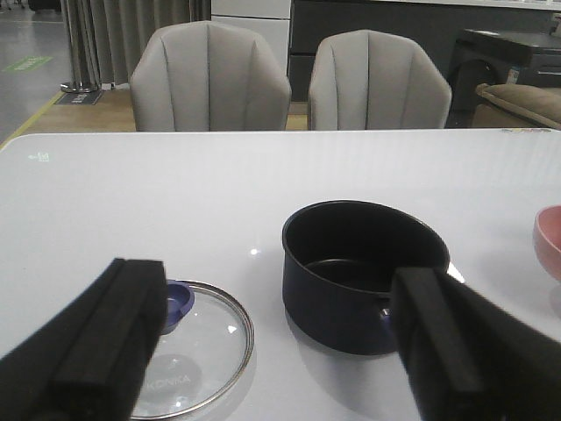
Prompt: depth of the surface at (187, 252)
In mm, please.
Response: 553 mm

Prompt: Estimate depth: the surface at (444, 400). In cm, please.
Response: 8.0 cm

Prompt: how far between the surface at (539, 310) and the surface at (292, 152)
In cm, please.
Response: 51.4 cm

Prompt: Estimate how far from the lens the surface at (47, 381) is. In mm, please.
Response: 67 mm

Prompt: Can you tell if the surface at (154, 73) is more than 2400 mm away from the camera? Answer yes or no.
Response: no

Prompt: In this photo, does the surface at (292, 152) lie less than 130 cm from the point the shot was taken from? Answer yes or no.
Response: yes

